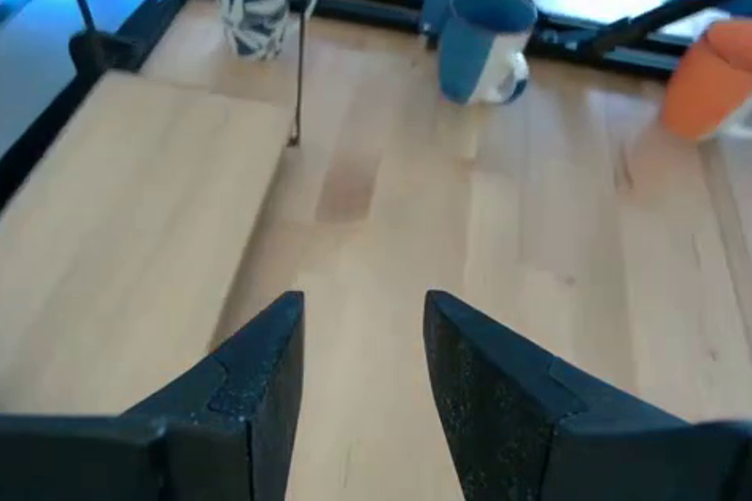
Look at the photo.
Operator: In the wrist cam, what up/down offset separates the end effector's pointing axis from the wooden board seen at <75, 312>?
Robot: Roughly 131 millimetres down.
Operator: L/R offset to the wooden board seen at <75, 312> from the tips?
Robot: 181 millimetres left, roughly.
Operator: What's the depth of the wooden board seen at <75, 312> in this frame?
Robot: 365 millimetres or so.
